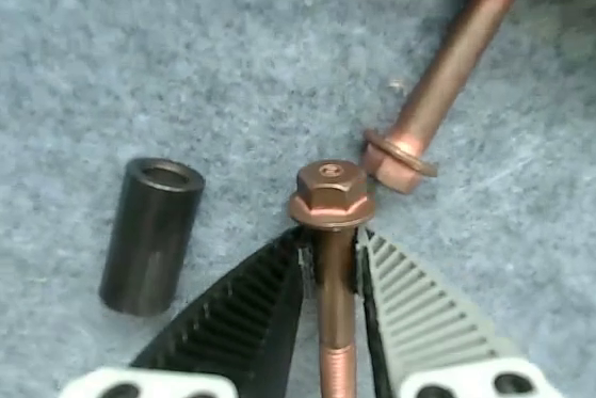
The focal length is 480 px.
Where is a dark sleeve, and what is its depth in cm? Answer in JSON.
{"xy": [152, 237], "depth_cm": 10.9}
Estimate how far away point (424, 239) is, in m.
0.134
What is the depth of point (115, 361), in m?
0.134
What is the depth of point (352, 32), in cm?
11.5
